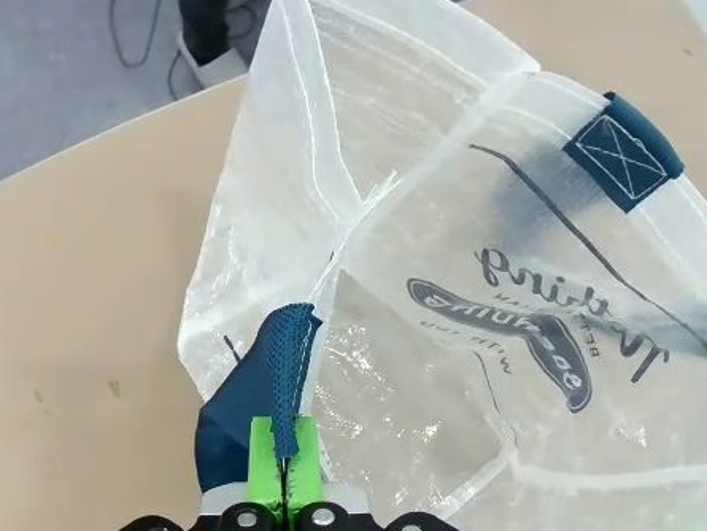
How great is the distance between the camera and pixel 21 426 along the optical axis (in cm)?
36.7

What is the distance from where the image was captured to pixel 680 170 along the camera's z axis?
18.5 centimetres

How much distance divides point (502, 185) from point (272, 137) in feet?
0.324

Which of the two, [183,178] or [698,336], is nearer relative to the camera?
[698,336]

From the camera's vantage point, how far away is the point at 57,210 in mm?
411

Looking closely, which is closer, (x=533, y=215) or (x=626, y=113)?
(x=626, y=113)

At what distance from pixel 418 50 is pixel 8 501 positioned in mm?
407

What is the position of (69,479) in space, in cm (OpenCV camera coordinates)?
(-20.7, 15.8, 36.7)

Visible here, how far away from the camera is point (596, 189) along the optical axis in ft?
0.690

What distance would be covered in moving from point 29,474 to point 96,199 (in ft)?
0.725

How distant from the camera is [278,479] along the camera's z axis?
12.0 cm

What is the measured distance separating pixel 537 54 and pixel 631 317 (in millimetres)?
402

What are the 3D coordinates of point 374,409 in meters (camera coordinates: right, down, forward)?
(0.015, 0.098, 0.387)

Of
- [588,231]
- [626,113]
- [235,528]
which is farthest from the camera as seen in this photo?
[588,231]

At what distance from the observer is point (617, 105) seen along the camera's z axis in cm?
18.1

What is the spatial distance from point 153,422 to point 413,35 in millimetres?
328

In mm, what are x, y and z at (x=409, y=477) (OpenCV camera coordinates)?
(41, 148, 386)

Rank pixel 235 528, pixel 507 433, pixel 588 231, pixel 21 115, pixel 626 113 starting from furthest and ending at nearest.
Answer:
pixel 21 115, pixel 507 433, pixel 588 231, pixel 626 113, pixel 235 528

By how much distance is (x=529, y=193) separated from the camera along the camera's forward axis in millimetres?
231

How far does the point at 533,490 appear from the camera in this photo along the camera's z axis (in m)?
0.411

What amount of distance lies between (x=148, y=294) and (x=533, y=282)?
28.1 cm

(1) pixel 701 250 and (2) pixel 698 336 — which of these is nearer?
(1) pixel 701 250

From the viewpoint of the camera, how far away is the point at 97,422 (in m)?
0.383
